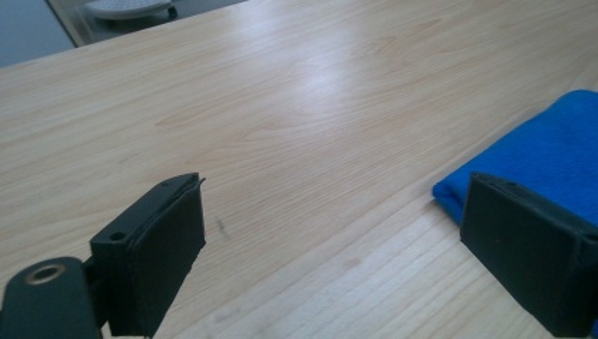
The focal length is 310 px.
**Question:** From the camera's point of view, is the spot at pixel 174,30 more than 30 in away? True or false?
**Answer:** False

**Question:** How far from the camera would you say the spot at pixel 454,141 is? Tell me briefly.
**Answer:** Approximately 8.8 in.

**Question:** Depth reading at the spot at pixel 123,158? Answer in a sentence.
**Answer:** It's roughly 8.8 in from the lens.

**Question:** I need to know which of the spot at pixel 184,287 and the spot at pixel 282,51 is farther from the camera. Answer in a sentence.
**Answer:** It's the spot at pixel 282,51.

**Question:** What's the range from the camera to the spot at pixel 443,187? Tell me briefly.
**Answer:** Somewhere near 7.0 in.

